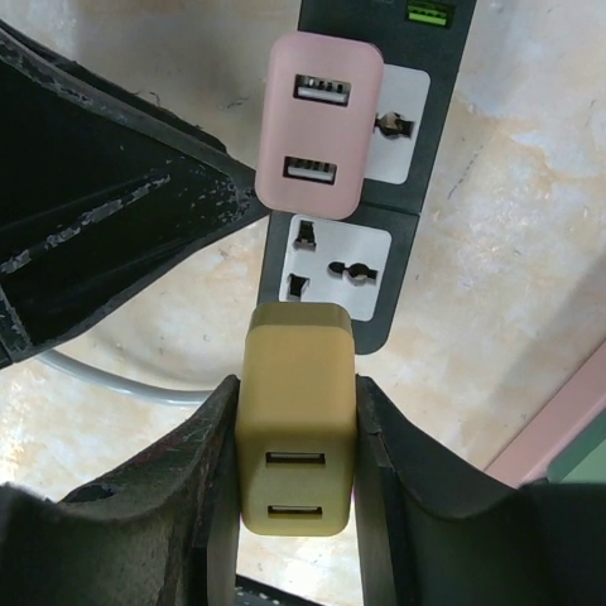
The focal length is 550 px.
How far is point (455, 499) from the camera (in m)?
0.068
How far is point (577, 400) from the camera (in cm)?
21.5
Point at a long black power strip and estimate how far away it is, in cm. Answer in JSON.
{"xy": [417, 30], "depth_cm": 15.4}
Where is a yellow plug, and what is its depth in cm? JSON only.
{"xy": [297, 384], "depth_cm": 11.7}
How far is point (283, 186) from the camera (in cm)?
13.0
